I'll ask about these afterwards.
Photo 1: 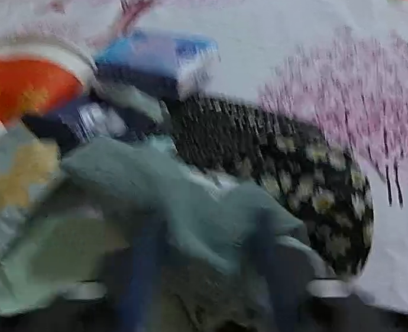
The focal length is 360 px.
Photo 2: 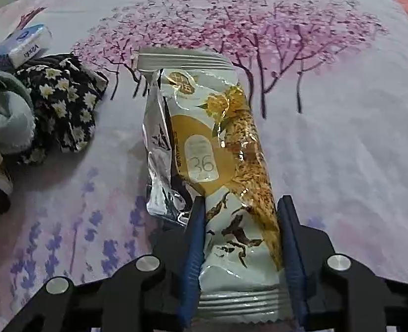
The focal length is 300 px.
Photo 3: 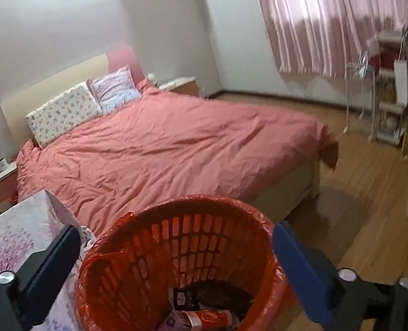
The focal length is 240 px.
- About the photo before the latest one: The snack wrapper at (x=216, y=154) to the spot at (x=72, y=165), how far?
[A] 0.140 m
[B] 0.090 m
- [B] 0.090 m
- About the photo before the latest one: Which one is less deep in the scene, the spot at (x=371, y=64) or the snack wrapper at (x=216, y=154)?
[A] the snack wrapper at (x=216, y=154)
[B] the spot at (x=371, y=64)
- [A] the snack wrapper at (x=216, y=154)
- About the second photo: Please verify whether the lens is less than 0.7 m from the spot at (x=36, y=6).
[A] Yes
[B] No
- [A] Yes
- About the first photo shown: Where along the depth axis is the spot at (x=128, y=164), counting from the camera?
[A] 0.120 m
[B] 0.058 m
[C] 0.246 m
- [A] 0.120 m
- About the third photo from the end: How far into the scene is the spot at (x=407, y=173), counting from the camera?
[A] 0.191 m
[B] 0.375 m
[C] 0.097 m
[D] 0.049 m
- [A] 0.191 m
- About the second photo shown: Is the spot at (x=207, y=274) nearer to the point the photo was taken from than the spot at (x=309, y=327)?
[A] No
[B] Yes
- [A] No
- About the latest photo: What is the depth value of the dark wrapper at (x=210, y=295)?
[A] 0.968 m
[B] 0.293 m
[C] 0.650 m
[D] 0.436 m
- [D] 0.436 m
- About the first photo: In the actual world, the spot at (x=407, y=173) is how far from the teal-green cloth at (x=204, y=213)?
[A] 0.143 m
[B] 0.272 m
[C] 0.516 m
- [A] 0.143 m
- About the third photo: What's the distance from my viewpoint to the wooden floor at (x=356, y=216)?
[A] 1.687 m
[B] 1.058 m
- [B] 1.058 m
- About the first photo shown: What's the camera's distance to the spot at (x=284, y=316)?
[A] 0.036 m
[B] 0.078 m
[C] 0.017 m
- [B] 0.078 m
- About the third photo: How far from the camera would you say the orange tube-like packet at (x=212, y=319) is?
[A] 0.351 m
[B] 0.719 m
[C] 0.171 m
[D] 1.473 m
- [A] 0.351 m
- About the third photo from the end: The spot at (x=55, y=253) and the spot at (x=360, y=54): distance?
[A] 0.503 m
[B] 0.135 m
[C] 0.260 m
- [C] 0.260 m
